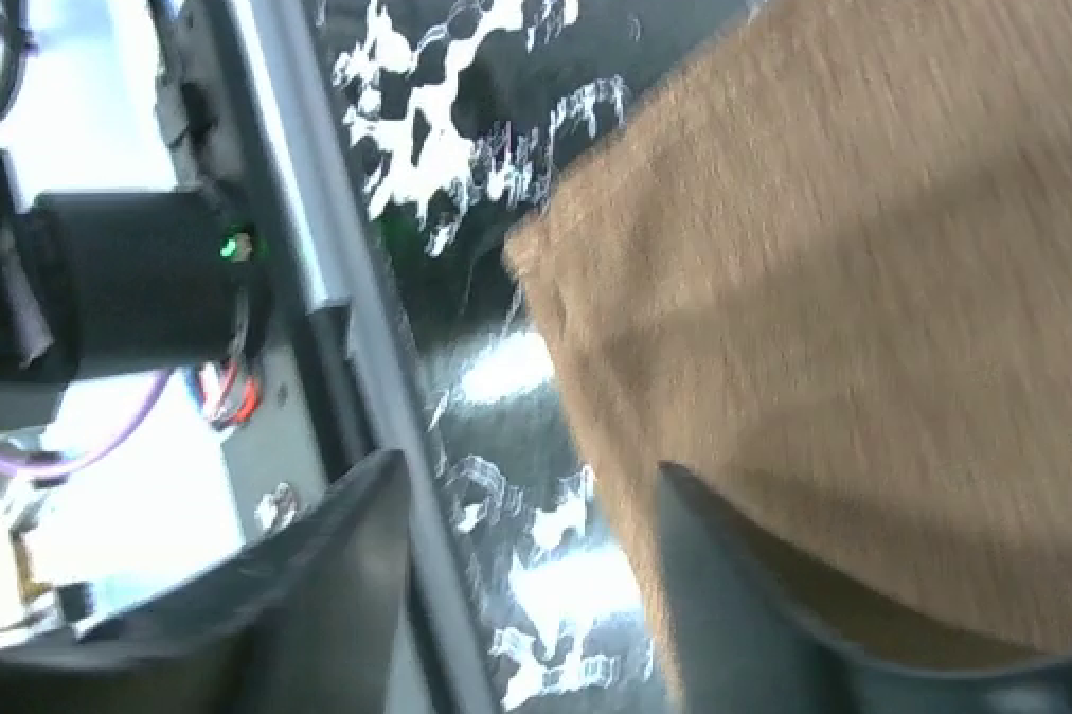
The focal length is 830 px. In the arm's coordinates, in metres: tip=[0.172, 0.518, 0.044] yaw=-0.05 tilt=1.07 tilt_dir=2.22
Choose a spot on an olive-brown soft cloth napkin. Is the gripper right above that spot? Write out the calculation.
Olive-brown soft cloth napkin: at (876, 274)
Going straight down, the gripper lands at: (637, 449)
Error right in the image ≈ 0.050 m
Error up in the image ≈ 0.036 m
Image right, in the arm's axes = (cos(yaw), sin(yaw)) = (cos(-0.05), sin(-0.05)) = (0.999, -0.050)
Image up, in the arm's axes = (-sin(yaw), cos(yaw)) = (0.050, 0.999)
Move = error right · image right + error up · image up = 0.050 · (0.999, -0.050) + 0.036 · (0.050, 0.999) = (0.052, 0.033) m
Goal = tip + move = (0.172, 0.518) + (0.052, 0.033) = (0.224, 0.551) m
Distance to move = √(0.052² + 0.033²) = 0.062 m
Lined up (within 0.02 m)? 0.062 ≥ 0.02, so no
